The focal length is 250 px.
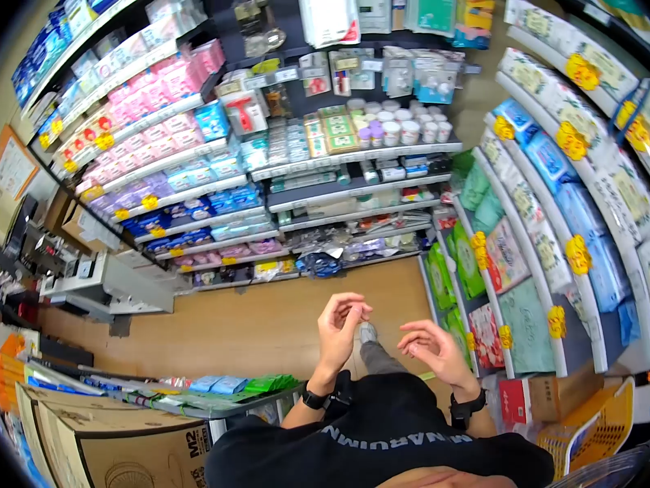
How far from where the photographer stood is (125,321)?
172.6 centimetres

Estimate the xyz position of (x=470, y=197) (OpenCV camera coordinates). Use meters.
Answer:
(0.658, -0.213, 0.988)

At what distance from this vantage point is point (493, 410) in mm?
844

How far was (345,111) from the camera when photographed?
101.4cm

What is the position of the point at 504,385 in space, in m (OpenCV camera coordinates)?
(0.781, 0.629, 0.764)

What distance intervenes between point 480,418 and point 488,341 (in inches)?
31.62

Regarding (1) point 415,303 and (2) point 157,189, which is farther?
(1) point 415,303

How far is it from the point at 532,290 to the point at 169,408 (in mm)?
1062

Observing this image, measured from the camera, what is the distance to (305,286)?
1.823 meters

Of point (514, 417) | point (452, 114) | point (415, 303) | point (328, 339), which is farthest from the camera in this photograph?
point (415, 303)

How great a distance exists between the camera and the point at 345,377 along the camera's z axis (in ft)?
2.063

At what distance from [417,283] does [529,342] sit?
111.6 cm

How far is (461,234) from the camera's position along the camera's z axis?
46.91 inches

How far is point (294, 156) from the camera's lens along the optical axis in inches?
35.91

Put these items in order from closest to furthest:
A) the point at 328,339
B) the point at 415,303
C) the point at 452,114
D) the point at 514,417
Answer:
the point at 328,339 → the point at 514,417 → the point at 452,114 → the point at 415,303

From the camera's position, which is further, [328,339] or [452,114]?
[452,114]

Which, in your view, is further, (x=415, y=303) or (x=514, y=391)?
(x=415, y=303)

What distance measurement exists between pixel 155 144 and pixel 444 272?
1.576 m

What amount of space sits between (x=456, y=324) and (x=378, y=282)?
2.177 feet

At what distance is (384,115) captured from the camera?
35.45 inches

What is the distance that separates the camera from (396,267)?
1.770 meters

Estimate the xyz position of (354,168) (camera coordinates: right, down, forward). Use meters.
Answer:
(0.133, -0.350, 1.128)

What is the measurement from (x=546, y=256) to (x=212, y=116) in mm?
1124
